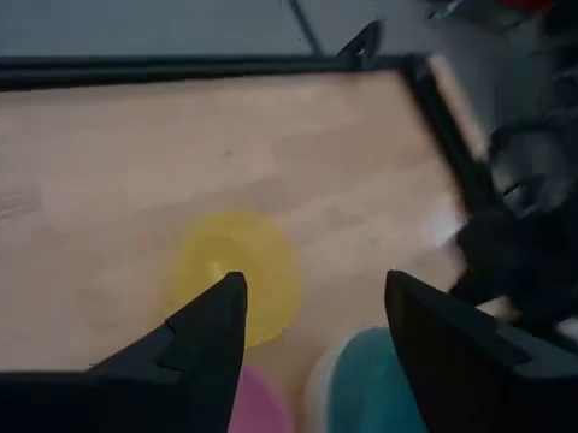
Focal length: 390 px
### What is the Euclidean distance between the spot at pixel (344, 156) and the spot at pixel (526, 69) (cm)? Digits only.
329.6

### If you measured straight from the spot at pixel (161, 409) to the spot at pixel (170, 33) with a ruler, what would you get (cm)? Digits only.
166.2

### From where this photo was taken, how far away is the spot at pixel (375, 283) (cm)? Digits only.
47.9

### Distance, the spot at pixel (241, 19) to the spot at pixel (528, 359) (cm)? Digits only.
191.7

### Tell me: the spot at pixel (161, 409) or the spot at pixel (241, 19), which is nearer the camera?
spot at pixel (161, 409)

### Please report the distance between the lens and the spot at pixel (528, 359). (Unit: cm) Digits only.
6.0

### Give me the depth of the spot at pixel (526, 69). (Unit: cm) Digits only.
307.0

